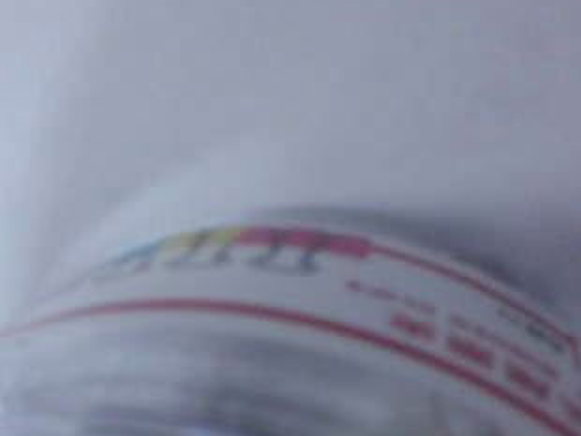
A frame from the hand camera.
(1) please estimate depth for the spot at pixel (373, 244)
In inches, please. Round it. Answer in a sentence.
Solution: That's 4 inches.
(2) Distance between the spot at pixel (85, 244) and the spot at pixel (478, 2) please
In inches, please. Round it. Tell me briefly.
Solution: About 2 inches.
(3) Estimate the distance between the camera and the spot at pixel (79, 234). In inches, please. Round it. Answer in a sentence.
Solution: It's roughly 5 inches from the lens.
